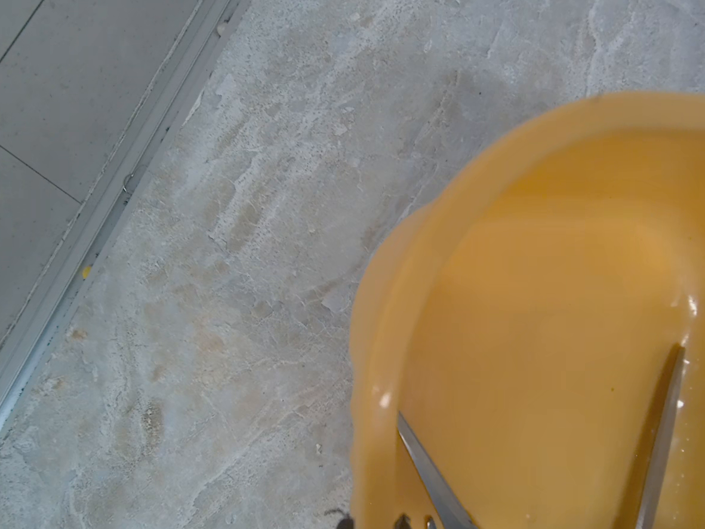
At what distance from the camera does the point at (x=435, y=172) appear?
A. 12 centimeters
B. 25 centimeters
B.
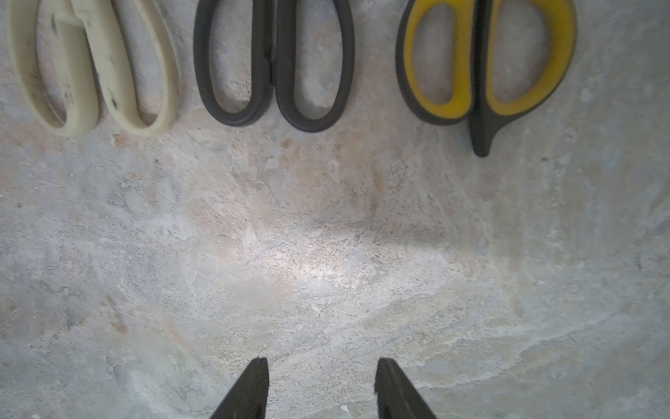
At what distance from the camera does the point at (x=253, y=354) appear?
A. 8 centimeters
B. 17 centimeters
B.
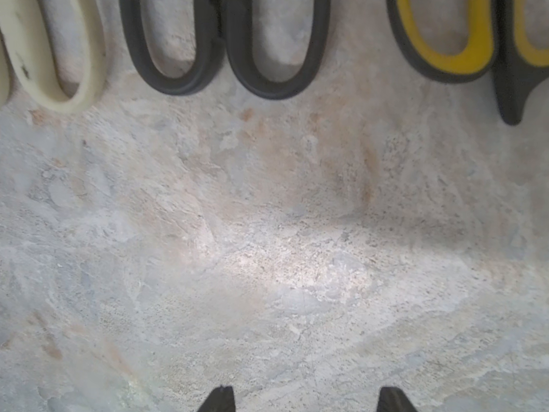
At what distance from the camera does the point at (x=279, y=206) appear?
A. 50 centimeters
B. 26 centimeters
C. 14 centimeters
C.
